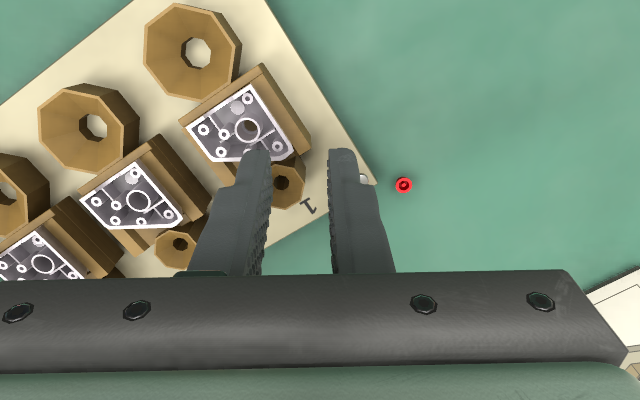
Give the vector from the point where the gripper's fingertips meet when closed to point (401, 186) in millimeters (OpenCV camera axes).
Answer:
(53, 4, 57)

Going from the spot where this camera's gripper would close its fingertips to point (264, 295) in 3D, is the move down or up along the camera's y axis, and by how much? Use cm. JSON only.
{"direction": "down", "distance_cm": 2.9}

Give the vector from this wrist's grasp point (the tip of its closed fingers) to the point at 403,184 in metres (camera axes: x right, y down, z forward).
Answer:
(0.053, 0.004, 0.053)

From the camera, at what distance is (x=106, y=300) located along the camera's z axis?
7.3 cm

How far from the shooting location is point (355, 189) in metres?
0.129

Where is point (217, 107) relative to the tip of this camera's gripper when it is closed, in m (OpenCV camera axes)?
(-0.036, -0.028, 0.010)

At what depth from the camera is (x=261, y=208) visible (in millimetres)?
127

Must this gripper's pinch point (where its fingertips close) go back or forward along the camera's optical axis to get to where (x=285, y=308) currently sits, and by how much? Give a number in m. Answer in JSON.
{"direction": "back", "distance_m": 0.093}

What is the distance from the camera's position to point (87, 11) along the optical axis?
0.186 meters

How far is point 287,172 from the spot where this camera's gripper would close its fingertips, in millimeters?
25

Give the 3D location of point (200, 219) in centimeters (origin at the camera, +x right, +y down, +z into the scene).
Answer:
(-6.3, 1.0, 21.3)

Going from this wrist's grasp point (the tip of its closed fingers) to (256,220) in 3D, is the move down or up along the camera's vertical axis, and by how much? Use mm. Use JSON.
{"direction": "down", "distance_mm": 18}

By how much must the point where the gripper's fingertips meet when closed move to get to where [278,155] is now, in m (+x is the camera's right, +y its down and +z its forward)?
(-0.010, -0.008, 0.013)

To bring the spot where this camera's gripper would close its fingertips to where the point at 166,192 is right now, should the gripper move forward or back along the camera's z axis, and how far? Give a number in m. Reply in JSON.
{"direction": "forward", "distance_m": 0.022}

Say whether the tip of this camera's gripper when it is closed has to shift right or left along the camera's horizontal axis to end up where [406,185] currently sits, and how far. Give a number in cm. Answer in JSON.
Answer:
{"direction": "right", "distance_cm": 5.5}

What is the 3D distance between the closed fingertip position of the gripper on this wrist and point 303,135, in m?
0.024

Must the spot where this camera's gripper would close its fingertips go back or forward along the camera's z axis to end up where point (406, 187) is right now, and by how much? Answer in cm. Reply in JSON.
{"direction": "forward", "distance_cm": 5.5}
